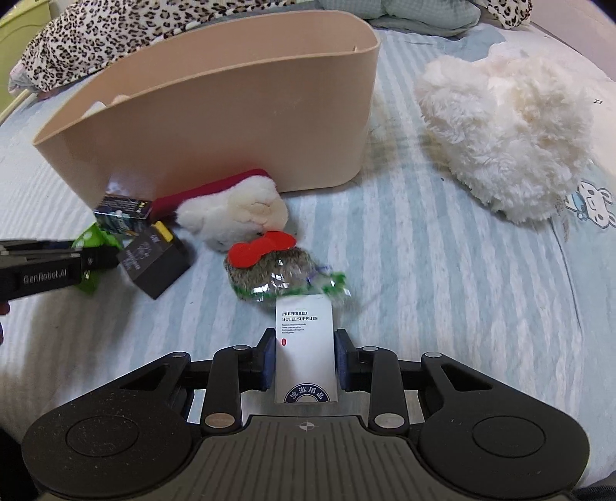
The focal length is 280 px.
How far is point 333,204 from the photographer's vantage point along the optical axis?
216 millimetres

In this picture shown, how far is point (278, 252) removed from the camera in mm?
164

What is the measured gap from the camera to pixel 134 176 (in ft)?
0.590

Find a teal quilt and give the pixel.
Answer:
[404, 15]

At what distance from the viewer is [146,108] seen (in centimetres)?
13.0

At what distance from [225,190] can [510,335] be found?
0.704ft

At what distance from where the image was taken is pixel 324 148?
178mm

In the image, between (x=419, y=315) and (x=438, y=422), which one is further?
(x=419, y=315)

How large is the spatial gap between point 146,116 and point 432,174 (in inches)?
8.89

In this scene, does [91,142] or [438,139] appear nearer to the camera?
[91,142]

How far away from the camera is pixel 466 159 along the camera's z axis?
0.183 m

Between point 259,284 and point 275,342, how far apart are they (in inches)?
1.62

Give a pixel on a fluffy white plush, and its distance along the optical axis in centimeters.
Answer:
[508, 127], 15.2 centimeters

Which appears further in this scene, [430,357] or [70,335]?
[70,335]

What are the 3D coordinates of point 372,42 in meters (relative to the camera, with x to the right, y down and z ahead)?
(0.046, -0.157, 0.149)

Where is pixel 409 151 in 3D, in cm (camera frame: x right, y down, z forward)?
(9.6, -11.0, 23.9)

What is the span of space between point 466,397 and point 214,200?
0.165 meters

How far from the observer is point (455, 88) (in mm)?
158

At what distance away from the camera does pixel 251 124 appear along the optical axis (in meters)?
0.154

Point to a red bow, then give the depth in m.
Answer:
(245, 255), 0.165 m
